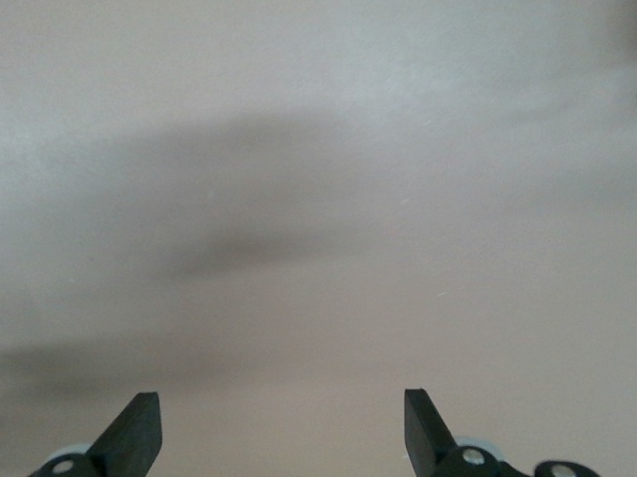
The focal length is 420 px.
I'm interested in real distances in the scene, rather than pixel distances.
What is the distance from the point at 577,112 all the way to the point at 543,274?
0.539ft

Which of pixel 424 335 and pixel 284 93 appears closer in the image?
pixel 284 93

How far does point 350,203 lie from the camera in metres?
0.420

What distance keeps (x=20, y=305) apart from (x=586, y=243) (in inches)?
24.27

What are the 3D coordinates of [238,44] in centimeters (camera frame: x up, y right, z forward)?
(17.7, -7.3, 37.7)

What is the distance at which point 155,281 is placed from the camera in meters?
0.446

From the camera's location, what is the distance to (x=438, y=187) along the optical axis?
0.415 metres

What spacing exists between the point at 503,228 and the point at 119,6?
0.422 m

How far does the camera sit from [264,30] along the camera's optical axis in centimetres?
37.4

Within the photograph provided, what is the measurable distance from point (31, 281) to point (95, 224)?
10.6 cm

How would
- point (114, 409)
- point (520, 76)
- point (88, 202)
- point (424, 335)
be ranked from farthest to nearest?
point (114, 409), point (424, 335), point (88, 202), point (520, 76)

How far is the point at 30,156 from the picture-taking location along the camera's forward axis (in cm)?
40.7

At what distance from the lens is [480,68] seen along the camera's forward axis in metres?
0.382

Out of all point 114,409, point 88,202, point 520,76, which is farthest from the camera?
point 114,409

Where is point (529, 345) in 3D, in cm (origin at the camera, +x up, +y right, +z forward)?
(-12.2, 23.8, 46.6)

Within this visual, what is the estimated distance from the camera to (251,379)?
1.577 ft

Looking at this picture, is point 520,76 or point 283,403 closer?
point 520,76

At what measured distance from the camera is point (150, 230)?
0.429 meters

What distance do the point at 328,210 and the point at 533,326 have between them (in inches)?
10.41

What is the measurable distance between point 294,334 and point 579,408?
1.154 ft

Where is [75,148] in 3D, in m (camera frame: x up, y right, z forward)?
(0.089, -0.240, 0.404)

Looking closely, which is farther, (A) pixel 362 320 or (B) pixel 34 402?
(B) pixel 34 402

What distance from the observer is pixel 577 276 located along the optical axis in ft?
1.449
